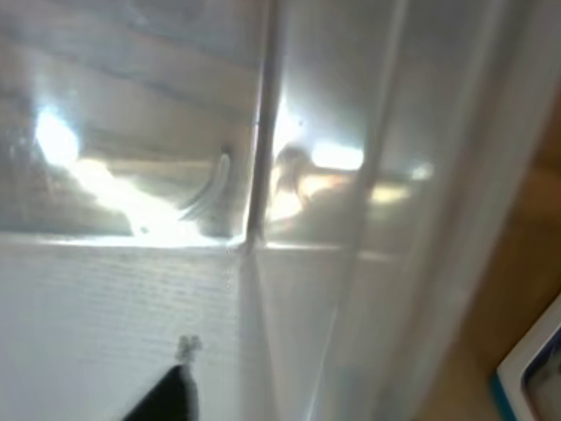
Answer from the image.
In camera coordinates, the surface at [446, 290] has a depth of 18 centimetres.
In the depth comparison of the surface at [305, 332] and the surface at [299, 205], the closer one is the surface at [299, 205].
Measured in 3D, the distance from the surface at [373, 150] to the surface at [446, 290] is 6 centimetres.
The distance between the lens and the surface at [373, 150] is 15 centimetres.
